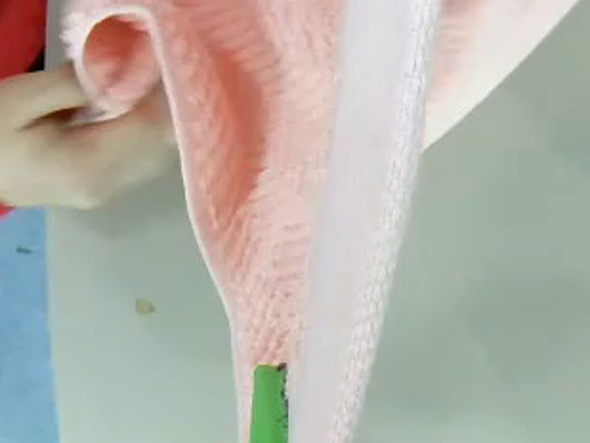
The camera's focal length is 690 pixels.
point (455,228) distance from viewpoint - 51.0 centimetres
lens-to-point (20,237) distance - 170.8 centimetres
depth difference (point (0,367) farther than point (466,426)) - 130.1 centimetres
farther target (point (468,207), point (224,327)) - Point (224,327)
viewer distance to point (583,224) - 48.4 centimetres
